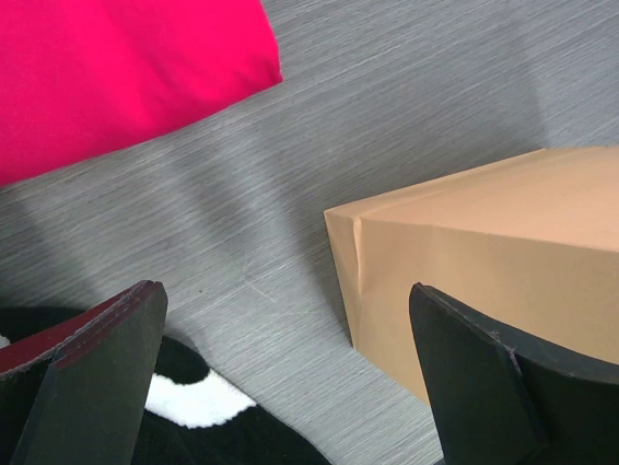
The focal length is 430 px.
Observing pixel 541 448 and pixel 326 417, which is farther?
pixel 326 417

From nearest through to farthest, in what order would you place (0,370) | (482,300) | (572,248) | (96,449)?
(0,370), (96,449), (572,248), (482,300)

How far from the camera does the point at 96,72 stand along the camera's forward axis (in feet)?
0.779

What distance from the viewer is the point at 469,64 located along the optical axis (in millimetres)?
341

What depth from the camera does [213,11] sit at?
0.823ft

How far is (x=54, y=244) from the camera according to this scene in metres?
0.258

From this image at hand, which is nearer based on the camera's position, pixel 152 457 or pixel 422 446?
pixel 152 457

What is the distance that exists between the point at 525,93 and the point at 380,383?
268 mm

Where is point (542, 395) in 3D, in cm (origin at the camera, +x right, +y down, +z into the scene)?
(3.9, 2.7, 7.2)

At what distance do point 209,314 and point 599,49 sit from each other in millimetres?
399

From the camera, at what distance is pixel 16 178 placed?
0.241 m

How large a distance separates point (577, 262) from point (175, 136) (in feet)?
0.765

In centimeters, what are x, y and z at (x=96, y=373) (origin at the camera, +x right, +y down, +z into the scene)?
(-4.8, 3.2, 9.5)

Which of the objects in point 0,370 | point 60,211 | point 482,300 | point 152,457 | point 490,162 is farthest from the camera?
point 490,162

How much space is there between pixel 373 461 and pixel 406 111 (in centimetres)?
28.3

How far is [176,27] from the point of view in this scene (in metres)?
0.246

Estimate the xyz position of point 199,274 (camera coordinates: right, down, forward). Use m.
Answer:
(-0.075, 0.028, 0.289)

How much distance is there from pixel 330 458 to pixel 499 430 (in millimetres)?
290

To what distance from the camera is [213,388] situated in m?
0.284

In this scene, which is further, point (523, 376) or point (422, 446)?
point (422, 446)

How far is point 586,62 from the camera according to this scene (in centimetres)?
37.9

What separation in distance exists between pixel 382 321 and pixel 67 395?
7.85 inches

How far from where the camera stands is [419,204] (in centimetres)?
24.4
